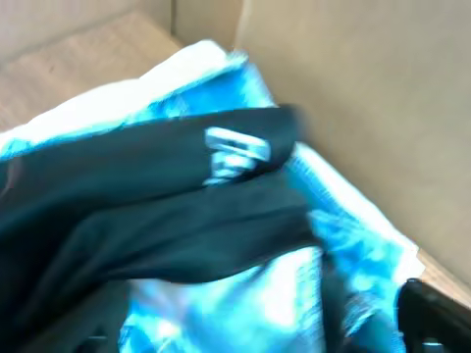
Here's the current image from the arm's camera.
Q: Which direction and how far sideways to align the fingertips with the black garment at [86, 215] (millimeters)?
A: Left 61 millimeters.
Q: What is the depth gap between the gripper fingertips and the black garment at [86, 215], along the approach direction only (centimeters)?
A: 2 centimeters.
